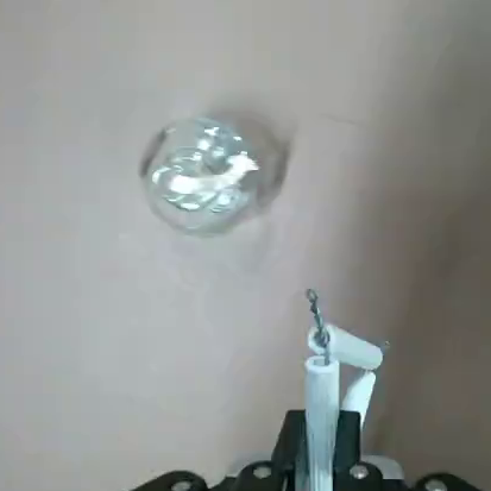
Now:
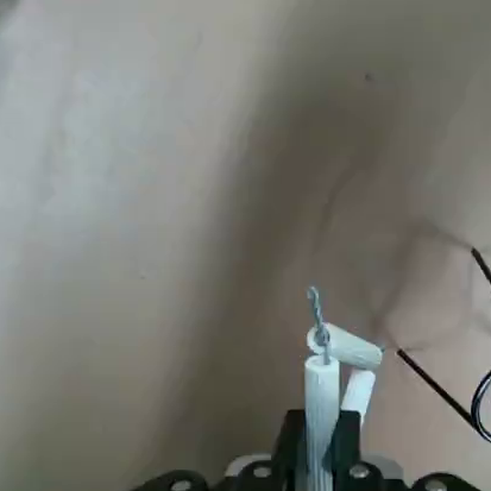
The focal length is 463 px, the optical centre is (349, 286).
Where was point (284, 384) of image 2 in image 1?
[482, 484]
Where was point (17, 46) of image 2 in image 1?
[261, 219]
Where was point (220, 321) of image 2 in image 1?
[421, 427]
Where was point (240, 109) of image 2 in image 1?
[437, 240]
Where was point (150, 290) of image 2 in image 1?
hidden
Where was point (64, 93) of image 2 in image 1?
[294, 247]
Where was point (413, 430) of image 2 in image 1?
out of view
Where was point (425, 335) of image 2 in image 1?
out of view
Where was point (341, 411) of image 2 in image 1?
on the gripper
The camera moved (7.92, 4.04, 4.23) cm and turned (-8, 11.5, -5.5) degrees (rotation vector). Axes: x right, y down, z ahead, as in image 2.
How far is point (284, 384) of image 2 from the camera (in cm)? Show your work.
Match in image 1: (482, 484)
Lens distortion: small
Corrected for the turn = (482, 484) rotated by (8, -11.5, 5.5) degrees = (367, 413)
Parallax in x = 367 − 284 = 83 px
Pixels from centre = 367 − 349 = 18 px
Depth = (focal length × move right − pixels from centre × move ahead) ÷ parallax = (463 × 7.92 − 18 × 4.23) ÷ 83 = (3666.96 − 76.14) ÷ 83 = 3590.82 ÷ 83 = 43.3 cm
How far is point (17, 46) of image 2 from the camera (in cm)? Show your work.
Match in image 1: (261, 219)
Lens distortion: small
Corrected for the turn = (261, 219) rotated by (8, -11.5, 5.5) degrees = (166, 131)
Parallax in x = 166 − 17 = 149 px
Pixels from centre = 166 − 349 = -183 px
Depth = (focal length × move right − pixels from centre × move ahead) ÷ parallax = (463 × 7.92 − (-183) × 4.23) ÷ 149 = (3666.96 − (-774.09)) ÷ 149 = 4441.05 ÷ 149 = 29.8 cm
